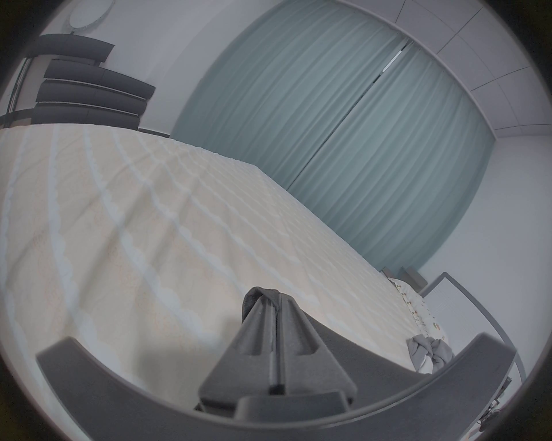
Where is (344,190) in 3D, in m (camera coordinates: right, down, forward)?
(0.619, -0.267, 1.239)

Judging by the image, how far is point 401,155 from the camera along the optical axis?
3.424ft

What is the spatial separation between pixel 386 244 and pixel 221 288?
163.0 cm

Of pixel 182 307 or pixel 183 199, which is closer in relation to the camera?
pixel 182 307

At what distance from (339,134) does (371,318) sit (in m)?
1.337

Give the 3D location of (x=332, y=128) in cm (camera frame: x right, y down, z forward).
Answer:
(50.1, -81.1, 113.2)

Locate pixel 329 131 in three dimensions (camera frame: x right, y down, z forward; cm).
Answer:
(47.3, -78.4, 114.4)

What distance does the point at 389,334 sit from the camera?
0.304m

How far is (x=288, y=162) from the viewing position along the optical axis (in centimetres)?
129.4

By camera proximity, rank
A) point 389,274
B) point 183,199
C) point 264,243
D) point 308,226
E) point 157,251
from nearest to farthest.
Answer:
1. point 157,251
2. point 183,199
3. point 264,243
4. point 308,226
5. point 389,274

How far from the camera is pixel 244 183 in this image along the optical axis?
0.547 m

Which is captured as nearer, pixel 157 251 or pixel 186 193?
pixel 157 251

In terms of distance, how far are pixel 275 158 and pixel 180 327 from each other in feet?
4.548

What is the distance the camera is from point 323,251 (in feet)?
1.642

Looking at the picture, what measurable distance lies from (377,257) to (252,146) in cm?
167.2

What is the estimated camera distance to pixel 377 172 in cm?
113.6

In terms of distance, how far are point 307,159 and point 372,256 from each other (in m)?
1.156

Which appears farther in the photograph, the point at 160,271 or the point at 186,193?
the point at 186,193

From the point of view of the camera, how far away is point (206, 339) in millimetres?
104

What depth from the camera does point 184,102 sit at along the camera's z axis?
1.323 m

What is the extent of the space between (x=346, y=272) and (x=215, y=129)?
5.599ft

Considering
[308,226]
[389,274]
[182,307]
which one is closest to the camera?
[182,307]

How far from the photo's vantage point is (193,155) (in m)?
0.444
